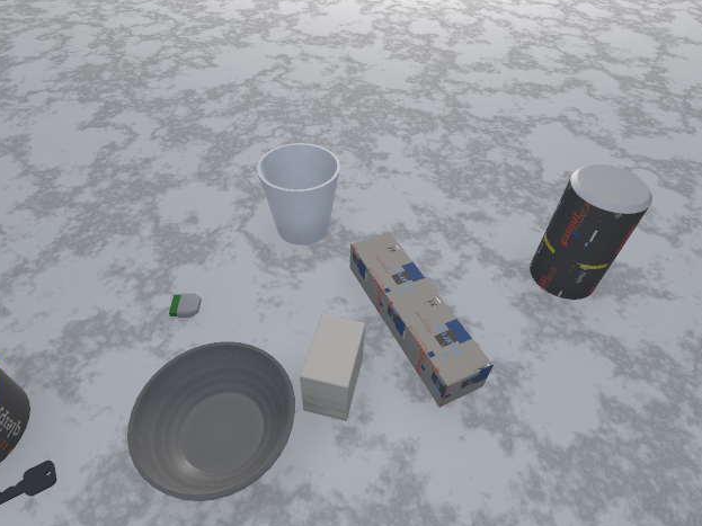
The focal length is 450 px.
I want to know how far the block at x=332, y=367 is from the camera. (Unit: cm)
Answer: Roughly 32.9 centimetres.
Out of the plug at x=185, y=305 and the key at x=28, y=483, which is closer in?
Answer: The key.
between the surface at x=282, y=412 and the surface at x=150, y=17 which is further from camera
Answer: The surface at x=150, y=17.
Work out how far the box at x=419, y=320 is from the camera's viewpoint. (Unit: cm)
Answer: Roughly 38.5 centimetres.
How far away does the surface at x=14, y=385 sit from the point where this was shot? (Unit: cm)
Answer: Roughly 34.4 centimetres.
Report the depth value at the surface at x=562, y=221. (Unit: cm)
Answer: Roughly 40.4 centimetres.
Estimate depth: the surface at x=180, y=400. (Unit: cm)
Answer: Roughly 35.7 centimetres.
